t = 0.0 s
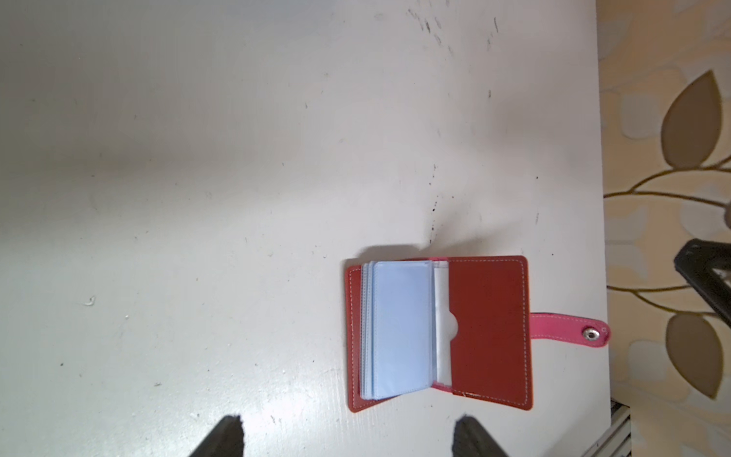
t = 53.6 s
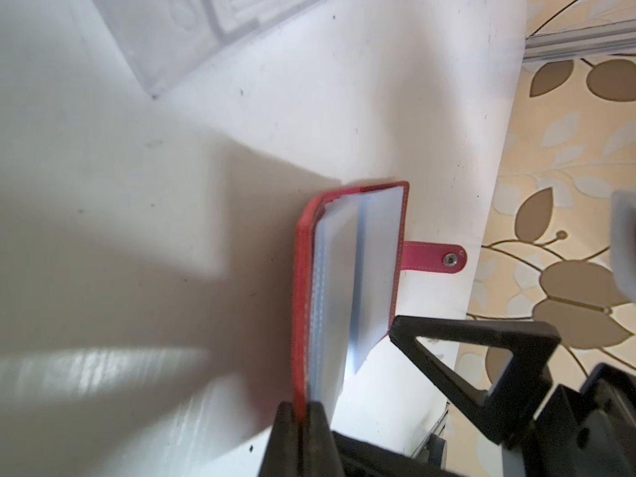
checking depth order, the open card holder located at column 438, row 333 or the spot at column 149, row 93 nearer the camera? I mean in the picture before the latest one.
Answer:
the spot at column 149, row 93
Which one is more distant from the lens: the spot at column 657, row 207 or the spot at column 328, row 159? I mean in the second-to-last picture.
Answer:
the spot at column 657, row 207
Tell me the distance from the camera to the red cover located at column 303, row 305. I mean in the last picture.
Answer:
9.9 cm
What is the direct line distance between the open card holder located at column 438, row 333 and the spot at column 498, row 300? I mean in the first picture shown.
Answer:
6.1 cm
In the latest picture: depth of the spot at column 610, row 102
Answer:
61.8 cm
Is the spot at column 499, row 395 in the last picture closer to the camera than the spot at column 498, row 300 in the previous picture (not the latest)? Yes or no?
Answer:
yes
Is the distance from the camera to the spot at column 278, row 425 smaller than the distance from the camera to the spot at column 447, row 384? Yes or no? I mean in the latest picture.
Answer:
yes
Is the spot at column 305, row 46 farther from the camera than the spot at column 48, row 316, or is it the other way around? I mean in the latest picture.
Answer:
the spot at column 305, row 46
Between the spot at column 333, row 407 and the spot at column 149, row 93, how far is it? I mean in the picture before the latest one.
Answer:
21.8 cm
